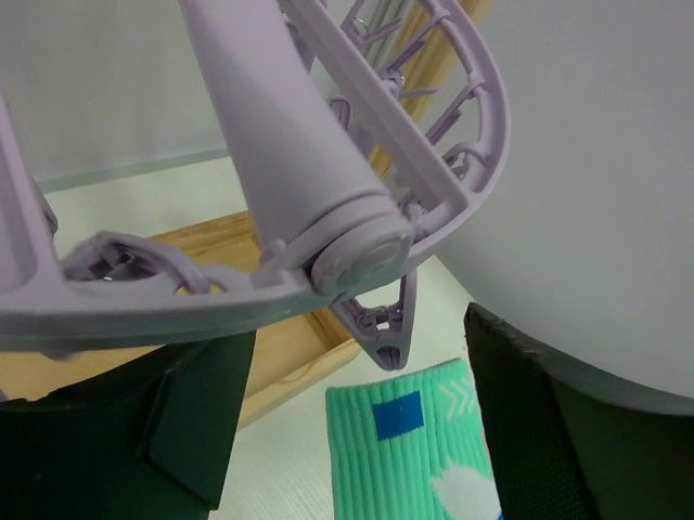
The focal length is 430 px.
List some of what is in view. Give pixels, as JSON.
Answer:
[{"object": "shut clip", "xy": [388, 325]}]

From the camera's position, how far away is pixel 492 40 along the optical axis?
1.965 feet

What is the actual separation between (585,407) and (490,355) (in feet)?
0.17

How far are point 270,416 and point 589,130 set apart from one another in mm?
536

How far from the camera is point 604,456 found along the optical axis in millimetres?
63

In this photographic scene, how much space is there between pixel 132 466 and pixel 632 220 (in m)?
0.63

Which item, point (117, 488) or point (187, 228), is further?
point (187, 228)

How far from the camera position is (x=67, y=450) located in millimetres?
57

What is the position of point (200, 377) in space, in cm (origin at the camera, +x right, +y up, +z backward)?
(-3.7, -2.8, -10.1)

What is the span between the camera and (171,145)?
63.7cm

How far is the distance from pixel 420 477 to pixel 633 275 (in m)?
0.55

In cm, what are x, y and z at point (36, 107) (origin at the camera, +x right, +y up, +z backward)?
(-35.4, 17.1, -46.9)

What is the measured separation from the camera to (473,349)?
0.452 ft

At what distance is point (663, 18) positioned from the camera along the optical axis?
465 mm

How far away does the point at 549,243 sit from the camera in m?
0.64

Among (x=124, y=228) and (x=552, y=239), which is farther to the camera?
(x=552, y=239)

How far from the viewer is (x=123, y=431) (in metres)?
0.07

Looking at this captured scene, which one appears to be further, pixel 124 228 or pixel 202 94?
pixel 202 94
